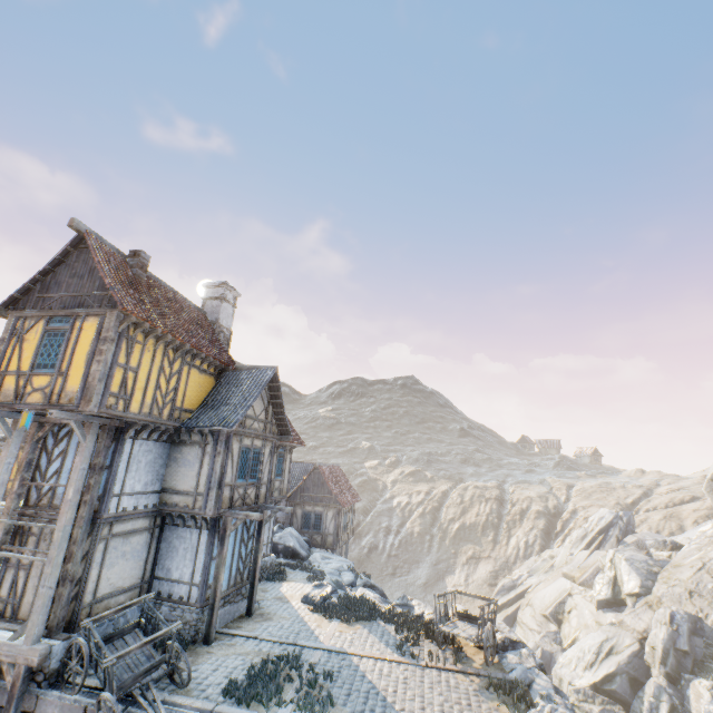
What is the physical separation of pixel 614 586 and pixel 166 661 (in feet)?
111

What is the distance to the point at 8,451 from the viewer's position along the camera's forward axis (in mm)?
10992

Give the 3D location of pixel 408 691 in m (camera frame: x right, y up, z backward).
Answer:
(1.46, -9.43, -10.05)

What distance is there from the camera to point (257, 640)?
488 inches

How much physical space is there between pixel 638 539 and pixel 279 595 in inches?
1334

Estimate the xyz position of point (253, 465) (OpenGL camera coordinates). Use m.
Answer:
(-4.39, -4.63, -15.18)

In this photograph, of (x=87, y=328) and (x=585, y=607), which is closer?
(x=87, y=328)

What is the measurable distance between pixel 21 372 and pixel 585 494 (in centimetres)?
6993

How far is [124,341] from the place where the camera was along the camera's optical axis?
1095 centimetres

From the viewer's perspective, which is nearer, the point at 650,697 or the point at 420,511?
the point at 650,697

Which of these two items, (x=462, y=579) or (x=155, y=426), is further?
(x=462, y=579)

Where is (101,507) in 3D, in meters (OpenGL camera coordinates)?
(-7.79, -4.62, -10.91)

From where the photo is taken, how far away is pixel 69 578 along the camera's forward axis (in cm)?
1009

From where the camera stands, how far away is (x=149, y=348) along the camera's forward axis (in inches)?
471

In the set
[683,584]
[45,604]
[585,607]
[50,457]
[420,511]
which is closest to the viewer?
[45,604]

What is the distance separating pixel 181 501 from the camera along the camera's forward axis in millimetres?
12977

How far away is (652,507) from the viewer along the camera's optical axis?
157ft

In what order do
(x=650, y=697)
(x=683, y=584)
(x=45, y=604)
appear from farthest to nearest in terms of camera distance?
(x=683, y=584) → (x=650, y=697) → (x=45, y=604)

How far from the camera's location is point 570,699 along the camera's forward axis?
2200cm

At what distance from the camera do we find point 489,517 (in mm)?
53656

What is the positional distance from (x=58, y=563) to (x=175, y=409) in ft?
17.3

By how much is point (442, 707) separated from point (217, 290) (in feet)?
60.6

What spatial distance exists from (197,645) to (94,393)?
892cm
